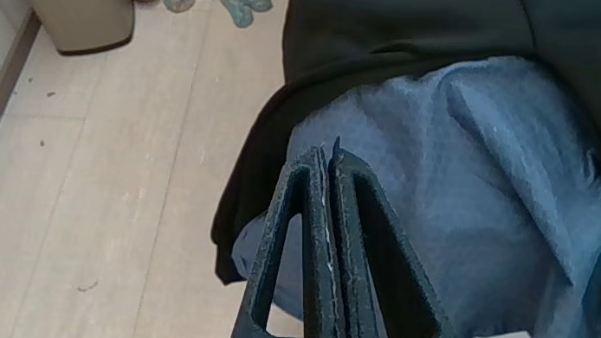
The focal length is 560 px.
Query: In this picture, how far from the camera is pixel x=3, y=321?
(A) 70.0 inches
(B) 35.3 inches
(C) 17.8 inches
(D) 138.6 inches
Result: B
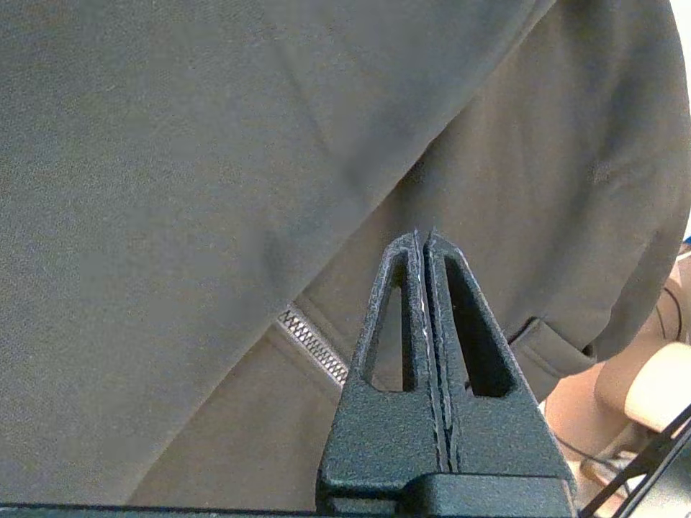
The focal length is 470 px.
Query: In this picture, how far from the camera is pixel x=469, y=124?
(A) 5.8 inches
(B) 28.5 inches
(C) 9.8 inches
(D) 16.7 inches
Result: C
